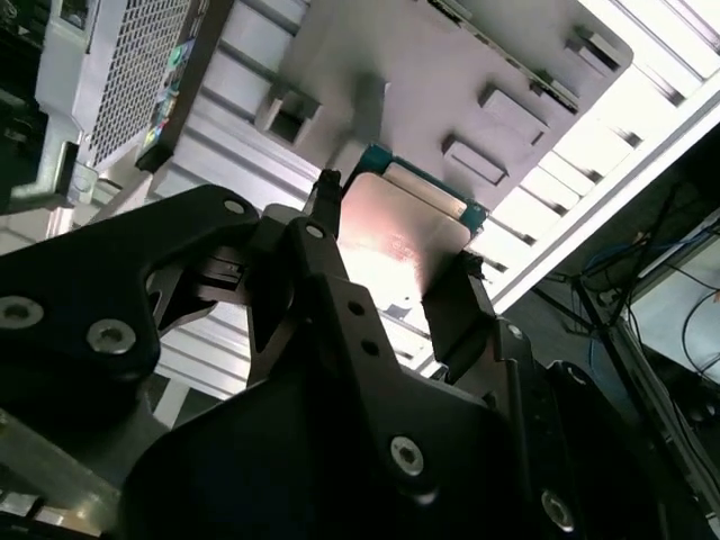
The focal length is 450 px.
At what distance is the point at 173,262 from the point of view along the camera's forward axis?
85mm

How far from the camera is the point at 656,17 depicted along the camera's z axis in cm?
31.2

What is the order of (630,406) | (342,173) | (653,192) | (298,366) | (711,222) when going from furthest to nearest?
(630,406), (653,192), (711,222), (342,173), (298,366)

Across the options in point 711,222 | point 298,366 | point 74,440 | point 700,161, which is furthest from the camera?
point 700,161

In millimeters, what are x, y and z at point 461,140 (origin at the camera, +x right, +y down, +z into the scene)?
(85, -105, 365)

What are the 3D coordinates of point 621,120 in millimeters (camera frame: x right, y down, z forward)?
(212, -119, 356)

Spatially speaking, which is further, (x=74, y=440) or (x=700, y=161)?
(x=700, y=161)

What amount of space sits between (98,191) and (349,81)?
0.197 metres

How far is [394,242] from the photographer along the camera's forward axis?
0.470ft

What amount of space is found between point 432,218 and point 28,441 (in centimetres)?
11.2

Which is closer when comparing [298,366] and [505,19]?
[298,366]

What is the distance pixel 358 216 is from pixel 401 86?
243 mm

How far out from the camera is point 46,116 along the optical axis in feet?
1.131

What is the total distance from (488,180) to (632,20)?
0.147 meters

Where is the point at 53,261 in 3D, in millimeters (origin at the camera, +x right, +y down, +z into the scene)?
(-48, -1, 70)

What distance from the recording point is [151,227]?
0.087m

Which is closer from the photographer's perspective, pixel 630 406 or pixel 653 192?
pixel 653 192

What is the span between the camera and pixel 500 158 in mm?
372

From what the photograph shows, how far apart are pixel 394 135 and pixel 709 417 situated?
2113 millimetres

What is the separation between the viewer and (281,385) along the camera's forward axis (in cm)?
7.4

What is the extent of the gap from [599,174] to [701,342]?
4.768 feet

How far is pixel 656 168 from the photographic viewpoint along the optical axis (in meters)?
0.376

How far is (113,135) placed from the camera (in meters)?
0.266
